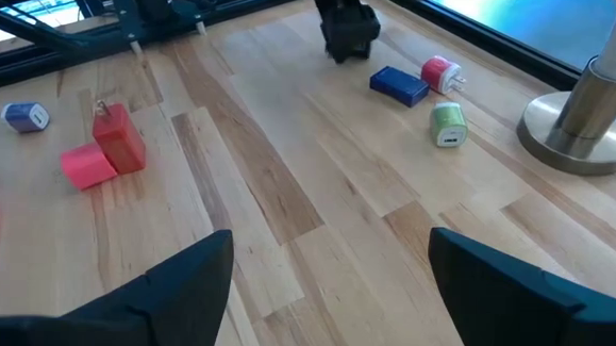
the blue block located at [392, 81] gripper-relative location (metres; use signs: + is right and down and forward) ... 0.088, -0.023, 0.321
the red block located at [115, 133] horizontal side vs hand ... left
the red block located at [115, 133] offset from fingertips along pointing direction (metres) ... 0.225
